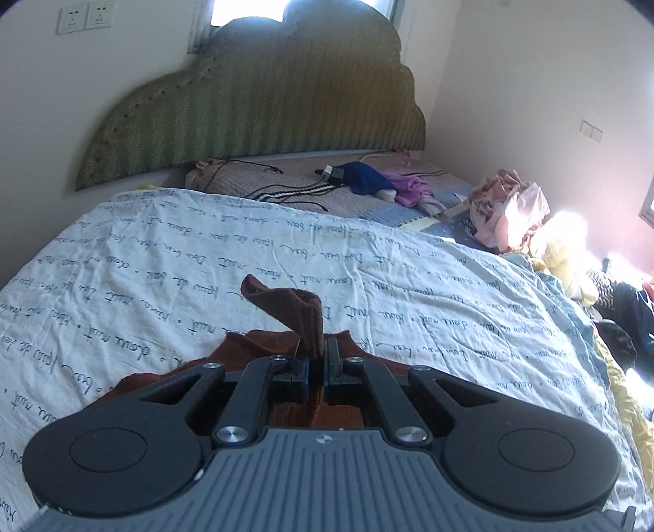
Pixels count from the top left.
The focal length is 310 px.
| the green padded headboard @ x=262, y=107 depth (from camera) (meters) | 1.01 |
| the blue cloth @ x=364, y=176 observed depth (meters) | 1.04 |
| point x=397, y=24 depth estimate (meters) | 1.24 |
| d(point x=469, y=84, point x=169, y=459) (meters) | 2.48 |
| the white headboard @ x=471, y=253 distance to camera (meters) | not in this picture |
